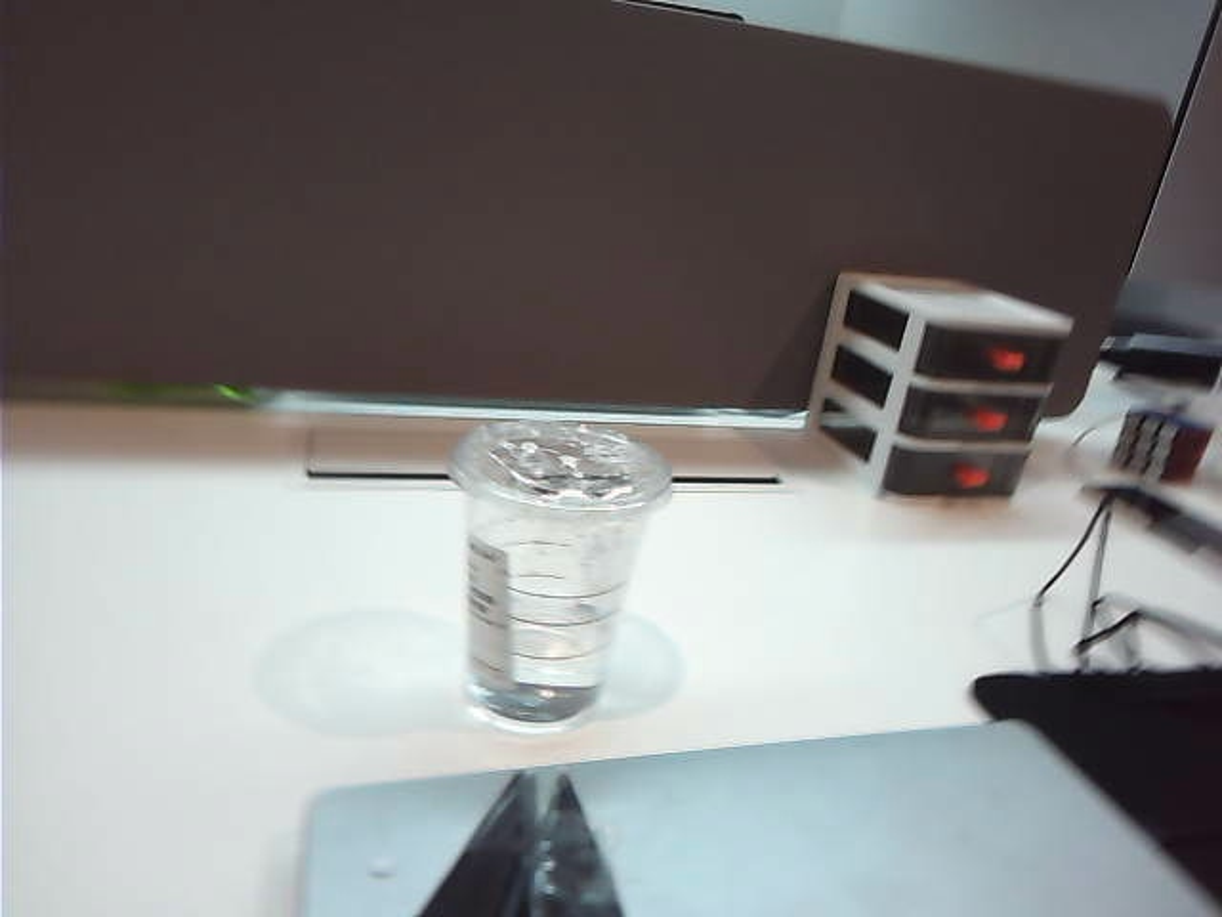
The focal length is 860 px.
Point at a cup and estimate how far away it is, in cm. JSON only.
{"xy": [562, 495], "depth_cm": 34.2}
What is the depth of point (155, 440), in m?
0.62
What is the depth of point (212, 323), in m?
0.67
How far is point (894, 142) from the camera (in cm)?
75.1
